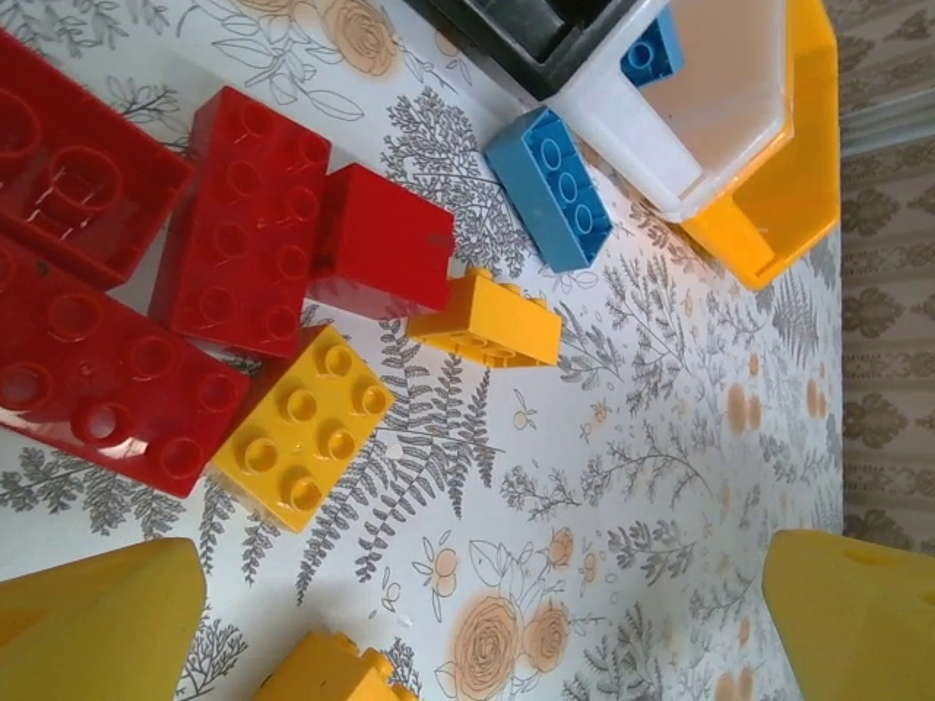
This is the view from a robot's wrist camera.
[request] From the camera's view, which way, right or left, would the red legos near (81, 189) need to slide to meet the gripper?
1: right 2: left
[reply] 1: right
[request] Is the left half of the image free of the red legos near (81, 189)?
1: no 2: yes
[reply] 1: no
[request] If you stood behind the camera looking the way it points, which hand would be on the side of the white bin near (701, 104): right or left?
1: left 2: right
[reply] 2: right
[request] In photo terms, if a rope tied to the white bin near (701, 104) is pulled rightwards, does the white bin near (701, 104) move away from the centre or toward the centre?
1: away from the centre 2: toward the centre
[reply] 1: away from the centre
